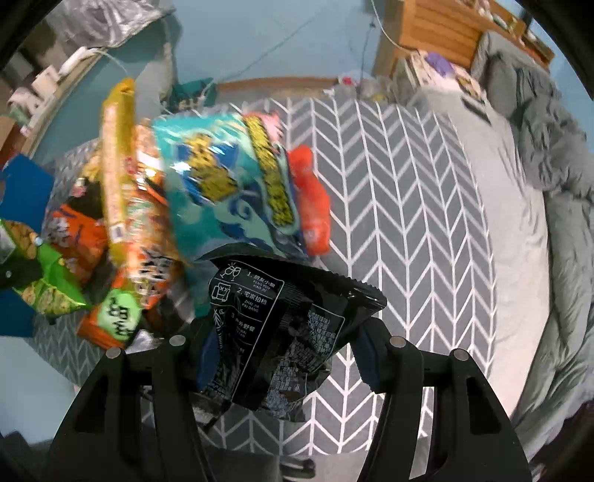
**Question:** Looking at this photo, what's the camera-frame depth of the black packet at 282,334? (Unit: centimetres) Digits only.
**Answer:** 8.7

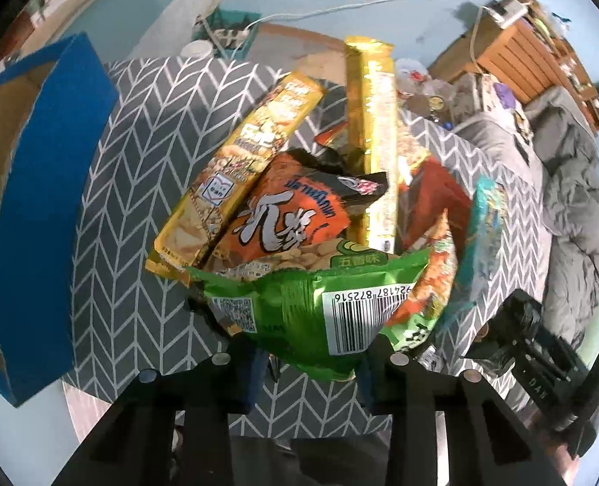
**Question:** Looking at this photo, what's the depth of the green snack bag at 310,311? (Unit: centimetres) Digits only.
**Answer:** 7.7

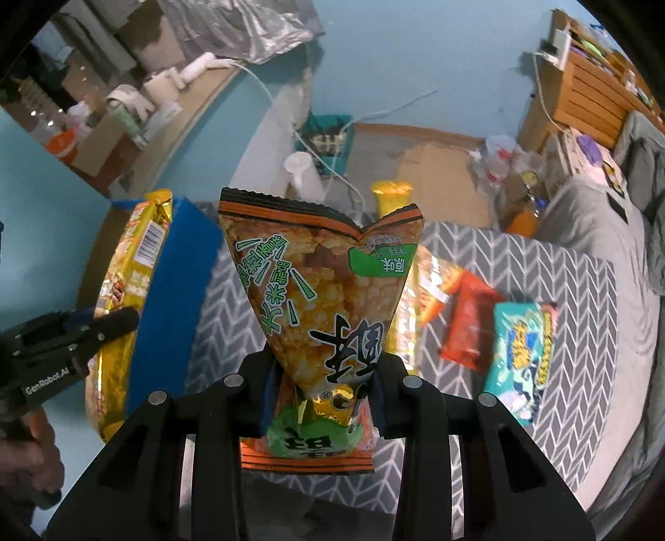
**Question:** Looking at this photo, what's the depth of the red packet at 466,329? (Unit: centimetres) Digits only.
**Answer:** 24.6

